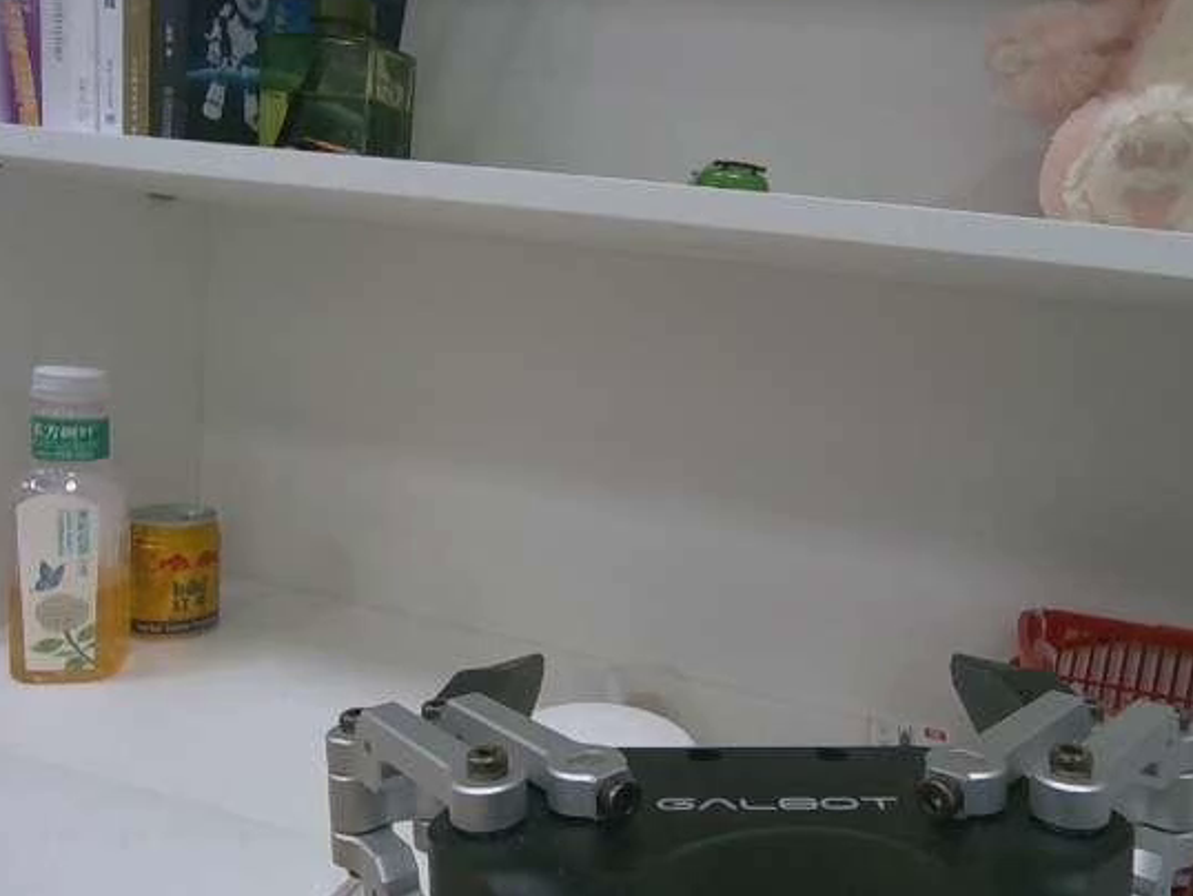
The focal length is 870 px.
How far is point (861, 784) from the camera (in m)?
0.131
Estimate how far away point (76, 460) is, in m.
0.555
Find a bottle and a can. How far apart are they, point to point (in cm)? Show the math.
Bottle: pixel (63, 528), depth ≈ 54.9 cm
Can: pixel (176, 571), depth ≈ 63.9 cm
Offset in the image plane ≈ 4.1 cm
Depth offset = 63.9 − 54.9 = 9.0 cm
Total distance = √(offset in the image plane² + depth offset²) = √(4.1² + 9.0²) = 9.9 cm
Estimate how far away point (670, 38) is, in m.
0.637
